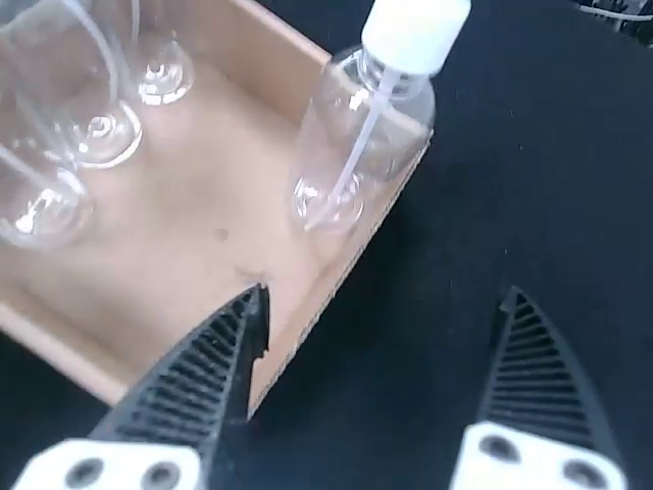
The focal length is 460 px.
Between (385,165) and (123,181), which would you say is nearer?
(385,165)

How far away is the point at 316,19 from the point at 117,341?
193mm

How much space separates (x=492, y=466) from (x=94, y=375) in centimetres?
11.6

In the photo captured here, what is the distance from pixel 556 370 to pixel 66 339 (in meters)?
0.144

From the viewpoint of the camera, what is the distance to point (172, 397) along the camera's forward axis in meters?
0.090

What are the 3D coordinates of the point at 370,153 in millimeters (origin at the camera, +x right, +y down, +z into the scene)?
(17, -30, 159)

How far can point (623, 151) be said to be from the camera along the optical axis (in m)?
0.266

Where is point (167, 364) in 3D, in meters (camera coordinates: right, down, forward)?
(-0.031, 0.026, 0.096)

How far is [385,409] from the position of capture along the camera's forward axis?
0.201 meters

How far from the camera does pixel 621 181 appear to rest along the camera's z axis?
25.9 cm

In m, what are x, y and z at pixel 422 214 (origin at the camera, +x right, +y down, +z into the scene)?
(0.051, -0.012, 0.231)

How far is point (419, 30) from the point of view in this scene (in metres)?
0.115

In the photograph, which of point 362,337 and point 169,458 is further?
point 362,337

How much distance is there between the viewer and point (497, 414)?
0.276 ft

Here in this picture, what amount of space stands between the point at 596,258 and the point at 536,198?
1.70 inches

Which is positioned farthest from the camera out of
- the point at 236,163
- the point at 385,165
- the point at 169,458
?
the point at 236,163

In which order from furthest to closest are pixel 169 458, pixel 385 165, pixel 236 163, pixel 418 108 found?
pixel 236 163 → pixel 385 165 → pixel 418 108 → pixel 169 458

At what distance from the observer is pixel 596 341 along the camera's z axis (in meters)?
0.228

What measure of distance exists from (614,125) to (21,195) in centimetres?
31.1

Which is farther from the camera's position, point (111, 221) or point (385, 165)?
point (111, 221)

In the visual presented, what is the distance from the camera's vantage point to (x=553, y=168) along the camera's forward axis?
0.830ft

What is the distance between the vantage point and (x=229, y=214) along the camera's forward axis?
0.216 meters

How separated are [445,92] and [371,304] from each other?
0.417ft
